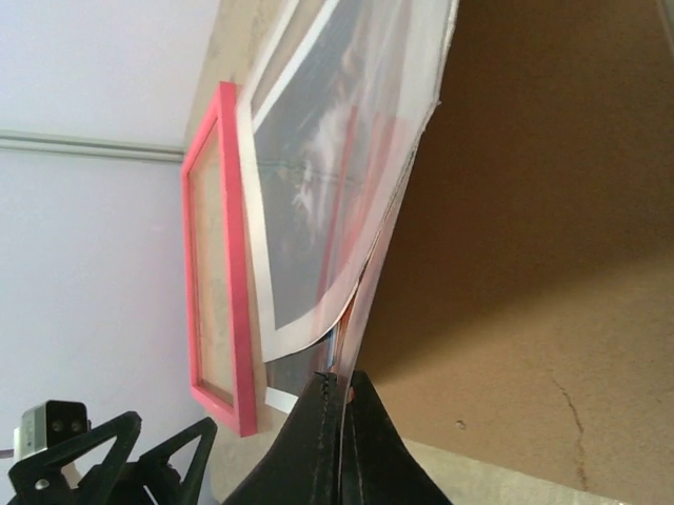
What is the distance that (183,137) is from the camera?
88.5cm

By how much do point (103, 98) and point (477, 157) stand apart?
767 mm

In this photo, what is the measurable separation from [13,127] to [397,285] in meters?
0.87

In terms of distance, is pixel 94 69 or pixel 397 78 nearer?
pixel 397 78

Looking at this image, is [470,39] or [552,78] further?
[470,39]

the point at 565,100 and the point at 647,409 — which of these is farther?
the point at 565,100

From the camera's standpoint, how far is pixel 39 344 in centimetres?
70.3

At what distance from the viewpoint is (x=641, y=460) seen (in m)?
0.12

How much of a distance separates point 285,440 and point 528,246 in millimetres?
128

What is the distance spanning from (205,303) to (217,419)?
203mm

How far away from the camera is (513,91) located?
16.2 cm

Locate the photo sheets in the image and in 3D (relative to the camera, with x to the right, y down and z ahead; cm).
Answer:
(317, 189), at (-1.5, -4.6, 31.4)

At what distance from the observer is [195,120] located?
775 mm

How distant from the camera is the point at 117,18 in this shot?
0.59 meters

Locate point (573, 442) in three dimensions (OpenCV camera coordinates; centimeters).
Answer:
(8.3, 6.7, 14.3)

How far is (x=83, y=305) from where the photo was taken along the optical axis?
753 millimetres

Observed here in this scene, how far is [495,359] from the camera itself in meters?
0.17

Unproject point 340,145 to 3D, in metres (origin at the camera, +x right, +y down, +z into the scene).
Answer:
(0.002, -0.071, 0.282)
